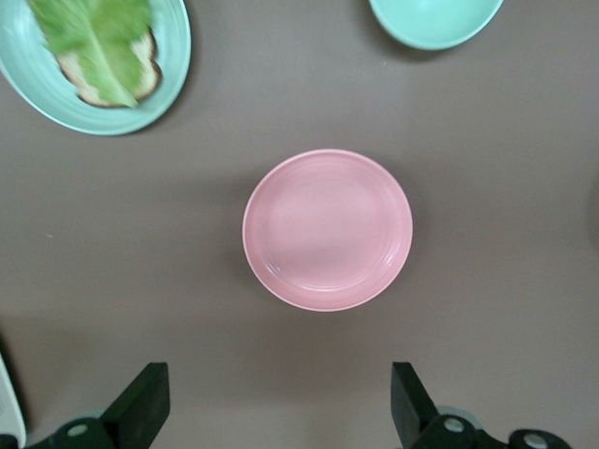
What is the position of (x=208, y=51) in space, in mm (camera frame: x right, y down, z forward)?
(-97, -186, 406)

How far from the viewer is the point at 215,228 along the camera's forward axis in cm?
46.3

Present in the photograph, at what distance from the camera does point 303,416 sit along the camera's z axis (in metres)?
0.54

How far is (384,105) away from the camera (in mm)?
421

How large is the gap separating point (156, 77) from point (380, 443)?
0.57m

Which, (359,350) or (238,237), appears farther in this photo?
(359,350)

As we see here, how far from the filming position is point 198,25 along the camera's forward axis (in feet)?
1.31

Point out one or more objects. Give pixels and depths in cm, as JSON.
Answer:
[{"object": "pink plate", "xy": [326, 230], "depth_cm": 45.8}]

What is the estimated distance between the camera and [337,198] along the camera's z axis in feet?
1.47

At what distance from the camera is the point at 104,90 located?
38.0 cm

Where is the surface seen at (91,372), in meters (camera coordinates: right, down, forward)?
(-0.288, 0.205, 0.520)

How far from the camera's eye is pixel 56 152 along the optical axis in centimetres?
43.6

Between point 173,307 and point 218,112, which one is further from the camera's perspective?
point 173,307

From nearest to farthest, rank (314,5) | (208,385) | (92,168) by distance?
1. (314,5)
2. (92,168)
3. (208,385)

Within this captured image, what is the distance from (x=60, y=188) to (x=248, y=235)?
230mm

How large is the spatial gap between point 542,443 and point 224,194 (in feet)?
1.31

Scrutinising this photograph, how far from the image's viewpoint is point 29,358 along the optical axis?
1.687 ft

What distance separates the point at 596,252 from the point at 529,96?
0.22 meters
